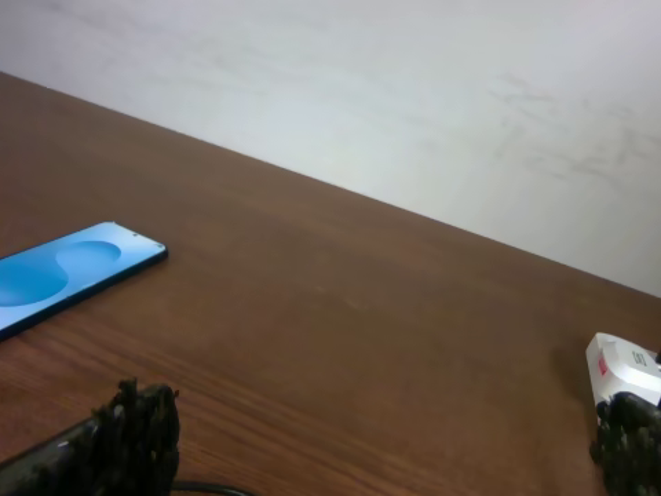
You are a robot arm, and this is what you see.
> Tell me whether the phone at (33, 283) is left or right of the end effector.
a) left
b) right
a
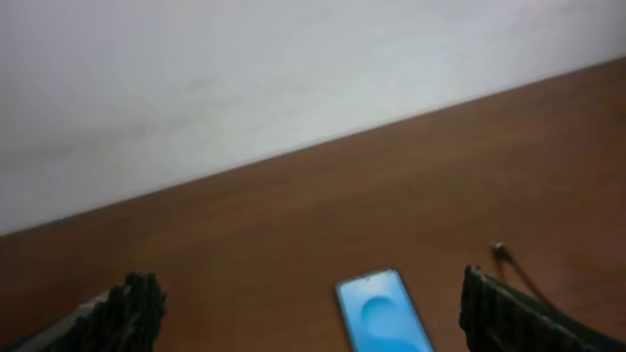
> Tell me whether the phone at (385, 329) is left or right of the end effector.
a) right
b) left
a
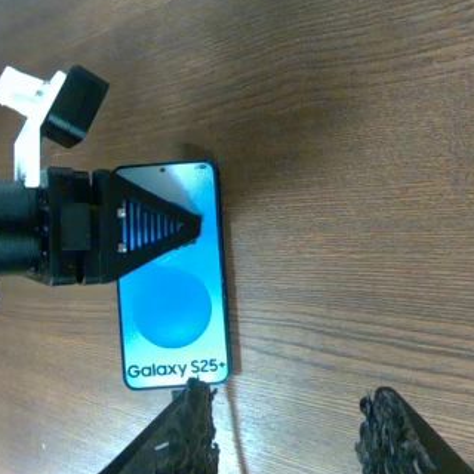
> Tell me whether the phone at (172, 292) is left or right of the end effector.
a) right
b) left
b
